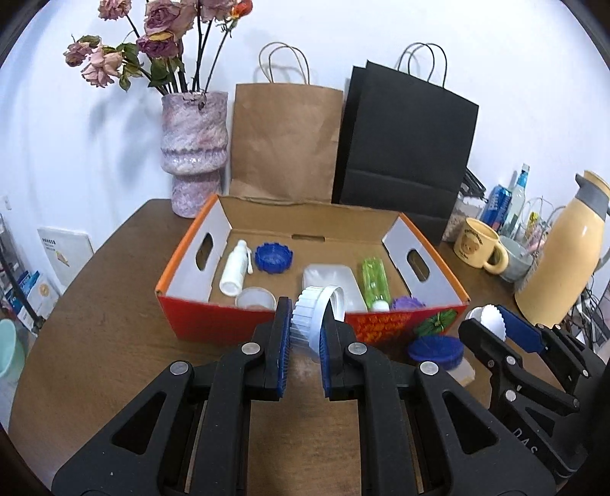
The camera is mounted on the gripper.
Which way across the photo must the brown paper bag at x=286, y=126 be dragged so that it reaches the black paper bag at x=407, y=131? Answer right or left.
right
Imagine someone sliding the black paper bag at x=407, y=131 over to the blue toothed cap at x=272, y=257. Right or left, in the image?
left
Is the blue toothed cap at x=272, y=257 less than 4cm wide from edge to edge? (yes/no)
no
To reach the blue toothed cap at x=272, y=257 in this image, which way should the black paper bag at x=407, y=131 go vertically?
down
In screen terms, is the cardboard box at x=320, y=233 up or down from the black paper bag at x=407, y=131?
down
